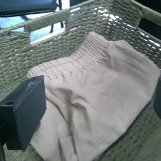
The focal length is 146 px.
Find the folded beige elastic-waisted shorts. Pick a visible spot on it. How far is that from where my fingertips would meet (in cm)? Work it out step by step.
Where the fingertips would meet: at (99, 89), depth ≈ 11.2 cm
Folded beige elastic-waisted shorts: at (95, 90), depth ≈ 27.0 cm
Ahead = object depth − fingertip depth = 27.0 − 11.2 = 15.8 cm
Right of the fingertips ≈ 0.7 cm
Down from the fingertips ≈ 1.2 cm
Total distance = √(ahead² + right² + down²) = √(15.8² + 0.7² + 1.2²) = 15.9 cm
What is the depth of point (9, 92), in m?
0.273
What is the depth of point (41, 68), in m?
0.256
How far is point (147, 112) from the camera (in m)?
0.281
